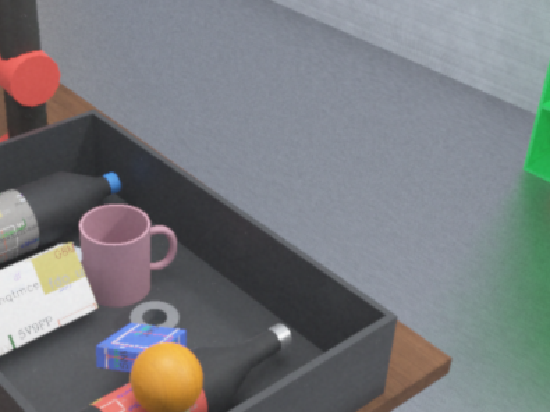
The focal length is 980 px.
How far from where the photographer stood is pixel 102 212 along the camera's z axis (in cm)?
127.6

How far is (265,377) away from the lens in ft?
3.86

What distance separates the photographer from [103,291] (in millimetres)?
1249

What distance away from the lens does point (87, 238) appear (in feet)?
3.99

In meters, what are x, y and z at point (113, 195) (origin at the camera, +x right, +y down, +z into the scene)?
(-0.245, -0.016, 1.474)

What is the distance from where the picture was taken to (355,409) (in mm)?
1142

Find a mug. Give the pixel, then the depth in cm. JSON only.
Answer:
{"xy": [120, 263], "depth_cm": 122.4}

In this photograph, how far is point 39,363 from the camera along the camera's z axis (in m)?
1.17

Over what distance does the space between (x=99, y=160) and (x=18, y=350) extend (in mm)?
387

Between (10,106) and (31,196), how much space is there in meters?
0.21

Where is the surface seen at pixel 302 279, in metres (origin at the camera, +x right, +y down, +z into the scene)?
(0.034, 0.089, 1.199)

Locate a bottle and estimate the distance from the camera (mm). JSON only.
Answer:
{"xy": [2, 227], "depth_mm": 1269}

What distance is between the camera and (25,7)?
1369 mm

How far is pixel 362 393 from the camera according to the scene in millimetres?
1135
